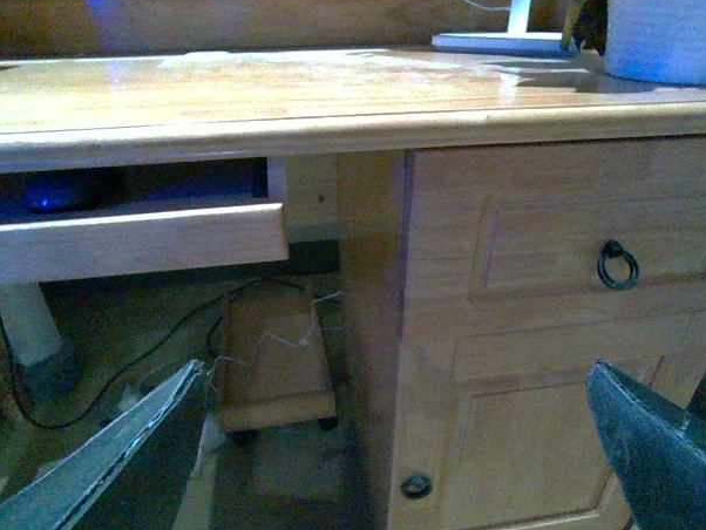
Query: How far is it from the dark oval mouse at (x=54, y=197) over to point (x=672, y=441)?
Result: 14.8 inches
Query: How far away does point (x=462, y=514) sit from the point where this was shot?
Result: 25.1 inches
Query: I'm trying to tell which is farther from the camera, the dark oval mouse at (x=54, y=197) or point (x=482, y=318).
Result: Point (x=482, y=318)
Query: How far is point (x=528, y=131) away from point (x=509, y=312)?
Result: 7.2 inches
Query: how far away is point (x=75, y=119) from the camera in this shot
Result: 13.1 inches
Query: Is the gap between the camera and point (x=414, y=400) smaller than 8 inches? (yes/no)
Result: No
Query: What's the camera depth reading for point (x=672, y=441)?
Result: 3.0 inches
